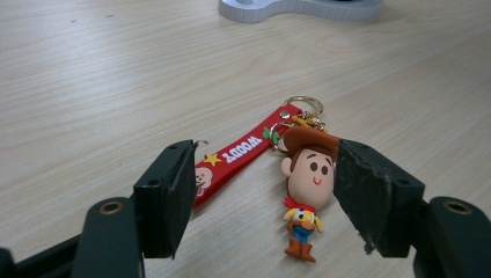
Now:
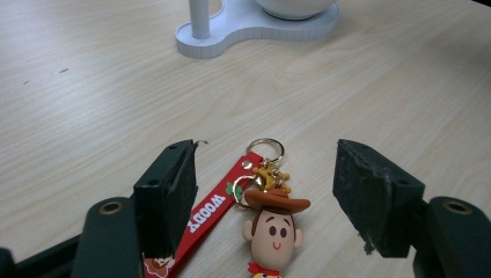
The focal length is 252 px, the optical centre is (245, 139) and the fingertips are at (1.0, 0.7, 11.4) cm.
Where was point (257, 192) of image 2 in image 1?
[300, 128]
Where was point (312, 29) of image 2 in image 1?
[354, 9]
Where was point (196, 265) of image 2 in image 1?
[228, 196]
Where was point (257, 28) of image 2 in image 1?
[300, 1]
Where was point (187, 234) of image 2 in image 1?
[222, 163]
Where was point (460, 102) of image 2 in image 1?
out of view
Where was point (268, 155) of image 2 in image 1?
[306, 109]
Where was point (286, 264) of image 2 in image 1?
[324, 203]
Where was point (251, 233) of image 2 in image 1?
[290, 169]
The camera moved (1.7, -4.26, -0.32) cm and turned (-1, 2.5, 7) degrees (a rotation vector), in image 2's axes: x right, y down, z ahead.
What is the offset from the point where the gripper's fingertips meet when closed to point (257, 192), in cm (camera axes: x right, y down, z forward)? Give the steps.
Same point in image 1: (300, 128)
Lens distortion: small
With the camera's turn undone = (300, 128) rotated by (1, -2.5, -7) degrees = (287, 118)
Shift in y = 118 − 192 = -74 px
Pixels from centre = 118 − 139 = -21 px
Depth = (focal length × move down − pixels from centre × move ahead) ÷ shift = (252 × (-4.26) − (-21) × (-0.32)) ÷ (-74) = (-1073.52 − 6.72) ÷ (-74) = -1080.24 ÷ (-74) = 14.6 cm
Right of the camera = (x − centre x) × depth ÷ focal length = (257 − 245) × 14.6 ÷ 252 = 0.7 cm
Down from the camera = (y − centre y) × depth ÷ focal length = (192 − 139) × 14.6 ÷ 252 = 3.1 cm
From the fingertips = (right, down, depth) − fingertips = (0.7, 3.1, 14.6) − (1.0, 0.7, 11.4) = (-0.3, 2.4, 3.2) cm
Between the fingers? no
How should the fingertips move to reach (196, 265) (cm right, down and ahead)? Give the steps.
Same point in image 1: (228, 196)
Lens distortion: small
With the camera's turn undone = (228, 196) rotated by (1, -2.5, -7) degrees = (224, 194)
Shift in y = 194 − 265 = -71 px
Pixels from centre = 194 − 139 = 55 px
Depth = (focal length × move down − pixels from centre × move ahead) ÷ shift = (252 × (-4.26) − 55 × (-0.32)) ÷ (-71) = (-1073.52 − (-17.6)) ÷ (-71) = -1055.92 ÷ (-71) = 14.9 cm
Right of the camera = (x − centre x) × depth ÷ focal length = (196 − 245) × 14.9 ÷ 252 = -2.9 cm
Down from the camera = (y − centre y) × depth ÷ focal length = (265 − 139) × 14.9 ÷ 252 = 7.5 cm
From the fingertips = (right, down, depth) − fingertips = (-2.9, 7.5, 14.9) − (1.0, 0.7, 11.4) = (-3.9, 6.8, 3.5) cm
Between the fingers? no
